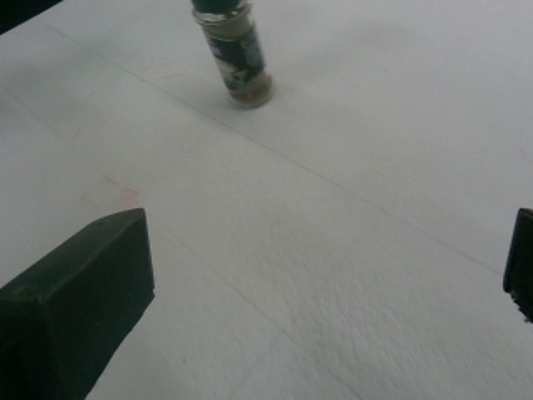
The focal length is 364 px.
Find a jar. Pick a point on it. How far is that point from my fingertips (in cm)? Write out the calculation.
Where the fingertips would meet: at (322, 220), depth ≈ 11.2 cm
Jar: at (239, 65), depth ≈ 26.8 cm
Forward = object depth - fingertip depth = 26.8 - 11.2 = 15.6 cm
Right of the fingertips ≈ -5.0 cm
Down from the fingertips ≈ -10.6 cm
Straight-line distance = sqrt(forward^2 + right^2 + down^2) = sqrt(15.6^2 + (-5.0)^2 + (-10.6)^2) = 19.5 cm
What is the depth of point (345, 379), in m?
0.176
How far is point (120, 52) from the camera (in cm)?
39.1
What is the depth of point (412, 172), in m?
0.237
